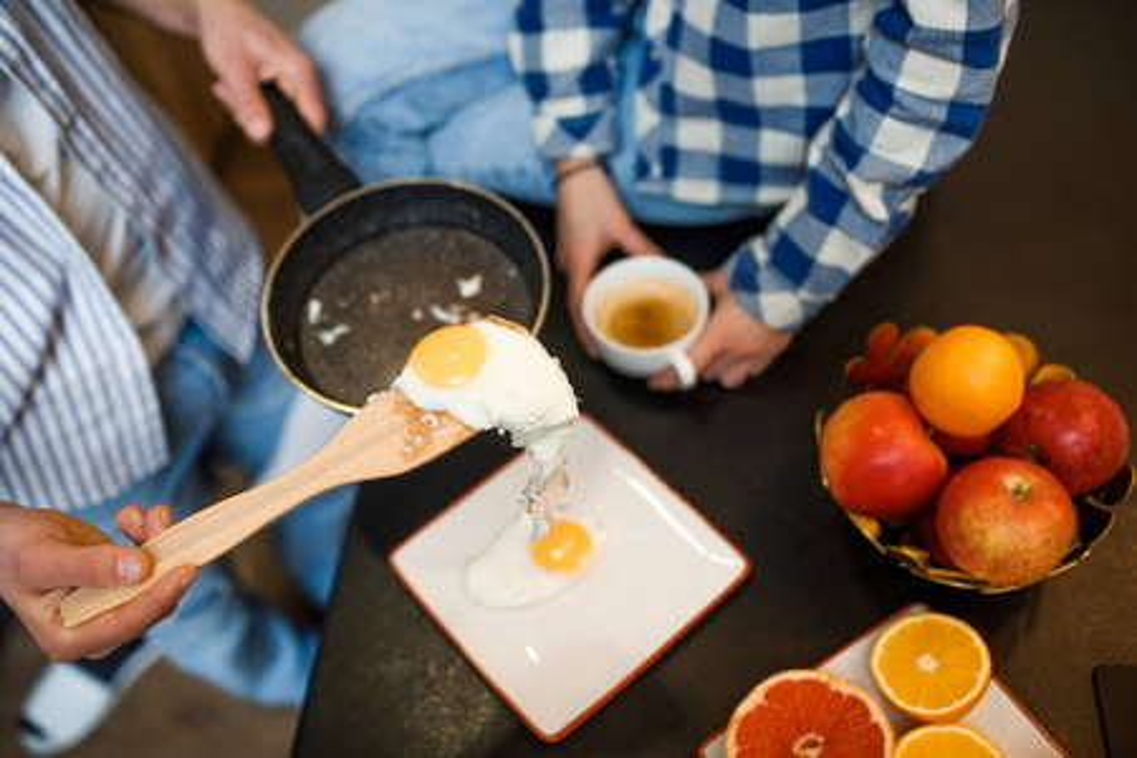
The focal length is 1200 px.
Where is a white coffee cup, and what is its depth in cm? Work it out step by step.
Location: (648, 317)
Endpoints: (610, 264), (696, 382)
Apparent size = sqrt((696 - 610)**2 + (382 - 264)**2) = 146 px
Actual size ~ 11.0 cm
Distance = focal length * actual size / apparent size = 1200 * 11.0 / 146 = 90.4 cm
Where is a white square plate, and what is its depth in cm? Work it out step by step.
Location: (592, 610)
Endpoints: (438, 625), (726, 539)
Apparent size = sqrt((726 - 438)**2 + (625 - 539)**2) = 301 px
Actual size ~ 20.2 cm
Distance = focal length * actual size / apparent size = 1200 * 20.2 / 301 = 80.5 cm
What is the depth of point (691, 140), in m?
0.943
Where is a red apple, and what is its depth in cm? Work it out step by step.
Location: (1004, 521)
Endpoints: (938, 504), (1072, 536)
Apparent size = sqrt((1072 - 938)**2 + (536 - 504)**2) = 138 px
Actual size ~ 8.1 cm
Distance = focal length * actual size / apparent size = 1200 * 8.1 / 138 = 70.4 cm
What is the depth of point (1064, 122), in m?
0.990
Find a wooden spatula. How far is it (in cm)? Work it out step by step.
Location: (248, 511)
Endpoints: (61, 612), (451, 415)
Apparent size = sqrt((451 - 61)**2 + (612 - 415)**2) = 437 px
Actual size ~ 25.9 cm
Distance = focal length * actual size / apparent size = 1200 * 25.9 / 437 = 71.1 cm
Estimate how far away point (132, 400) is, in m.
0.934
